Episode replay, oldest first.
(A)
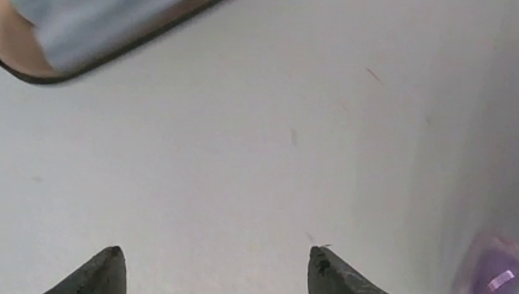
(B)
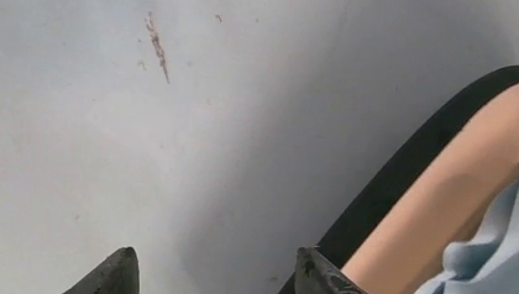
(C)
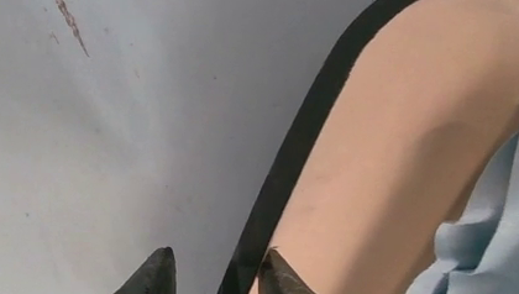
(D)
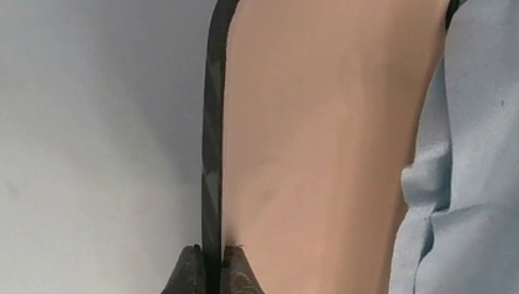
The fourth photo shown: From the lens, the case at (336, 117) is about 14.5 centimetres away.
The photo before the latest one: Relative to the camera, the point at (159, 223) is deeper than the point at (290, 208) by 4.5 centimetres.
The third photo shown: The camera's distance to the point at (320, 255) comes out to 14.9 centimetres.
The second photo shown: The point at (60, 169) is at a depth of 19.7 centimetres.
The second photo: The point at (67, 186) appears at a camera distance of 20.0 centimetres.
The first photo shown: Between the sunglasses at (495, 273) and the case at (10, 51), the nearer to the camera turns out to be the case.
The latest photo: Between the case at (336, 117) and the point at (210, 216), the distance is 4.3 centimetres.
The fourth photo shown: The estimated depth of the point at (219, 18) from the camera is 13.3 centimetres.
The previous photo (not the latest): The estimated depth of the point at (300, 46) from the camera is 14.7 centimetres.
